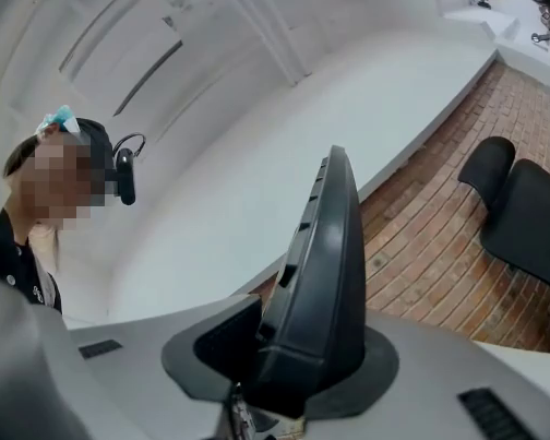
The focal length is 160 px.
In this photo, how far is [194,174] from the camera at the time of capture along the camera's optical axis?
1.590 m

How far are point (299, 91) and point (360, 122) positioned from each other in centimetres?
87.7

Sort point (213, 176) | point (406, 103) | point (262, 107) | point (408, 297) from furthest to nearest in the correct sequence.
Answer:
point (262, 107) > point (213, 176) > point (406, 103) > point (408, 297)

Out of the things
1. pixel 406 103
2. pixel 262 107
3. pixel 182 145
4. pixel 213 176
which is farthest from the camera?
pixel 182 145

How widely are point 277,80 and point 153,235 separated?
219.8 cm

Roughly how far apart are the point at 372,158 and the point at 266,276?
0.690 meters

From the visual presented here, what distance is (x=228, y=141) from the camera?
4.957 ft

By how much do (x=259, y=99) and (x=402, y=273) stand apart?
6.710 feet

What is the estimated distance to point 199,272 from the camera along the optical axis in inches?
34.85

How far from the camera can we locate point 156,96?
4.062ft

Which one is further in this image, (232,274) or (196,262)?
(196,262)

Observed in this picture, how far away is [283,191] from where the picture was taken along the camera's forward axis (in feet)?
2.642

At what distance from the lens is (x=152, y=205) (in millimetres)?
1910

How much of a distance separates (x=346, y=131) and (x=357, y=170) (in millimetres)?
283

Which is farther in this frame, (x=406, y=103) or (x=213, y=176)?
(x=213, y=176)

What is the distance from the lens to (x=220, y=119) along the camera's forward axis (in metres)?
1.642

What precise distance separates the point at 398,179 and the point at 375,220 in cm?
23.5

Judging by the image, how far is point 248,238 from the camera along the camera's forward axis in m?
0.796

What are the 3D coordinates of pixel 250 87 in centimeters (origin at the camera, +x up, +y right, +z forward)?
(144.8, -28.0, 153.3)

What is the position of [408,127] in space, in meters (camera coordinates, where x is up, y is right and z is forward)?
(0.427, 0.610, 0.573)

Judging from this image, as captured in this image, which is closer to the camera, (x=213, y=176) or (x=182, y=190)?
(x=213, y=176)

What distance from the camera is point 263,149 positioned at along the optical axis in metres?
1.089

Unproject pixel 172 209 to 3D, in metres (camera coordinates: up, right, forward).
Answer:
(0.107, -1.021, 1.521)
